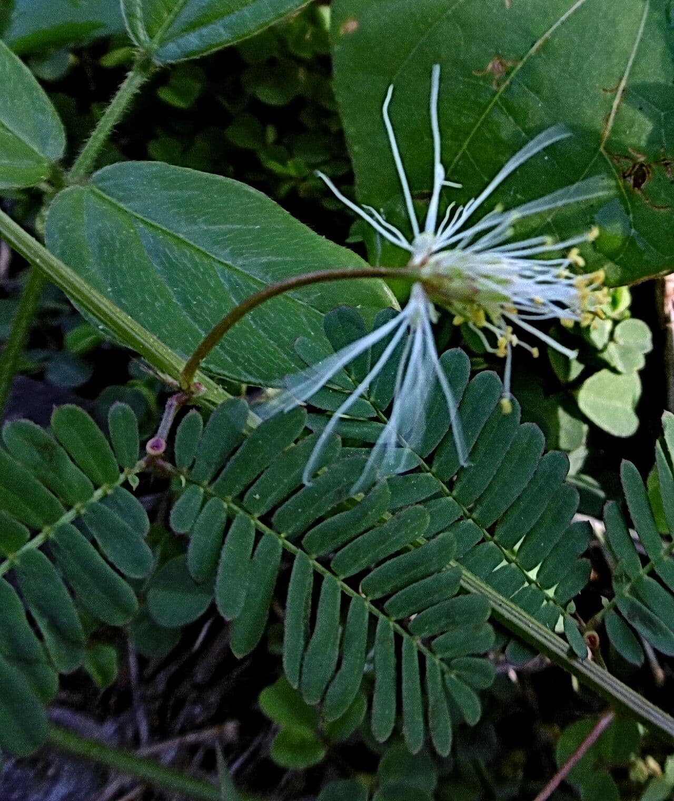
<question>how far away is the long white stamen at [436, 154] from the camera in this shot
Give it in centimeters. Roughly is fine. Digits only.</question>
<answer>7</answer>
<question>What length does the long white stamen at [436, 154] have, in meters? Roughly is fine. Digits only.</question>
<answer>0.01</answer>
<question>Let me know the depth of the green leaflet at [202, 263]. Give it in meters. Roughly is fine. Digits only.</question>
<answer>0.08</answer>
